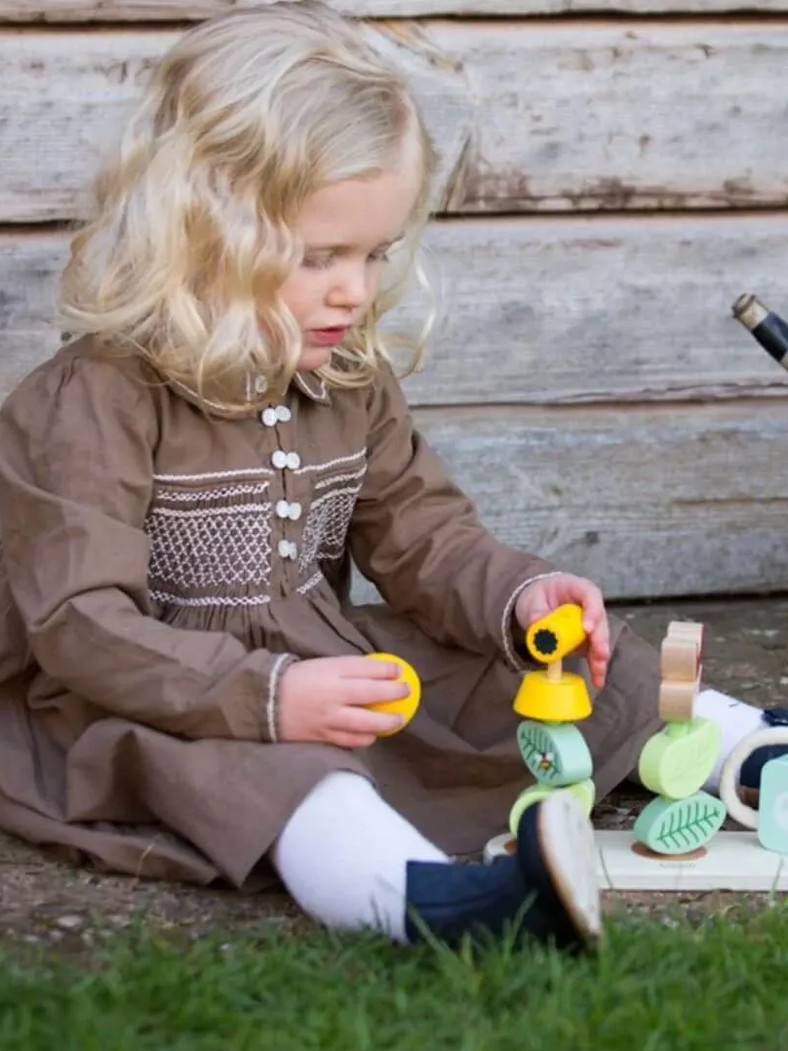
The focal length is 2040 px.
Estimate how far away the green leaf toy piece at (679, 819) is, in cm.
238.7
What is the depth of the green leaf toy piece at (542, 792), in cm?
230.7
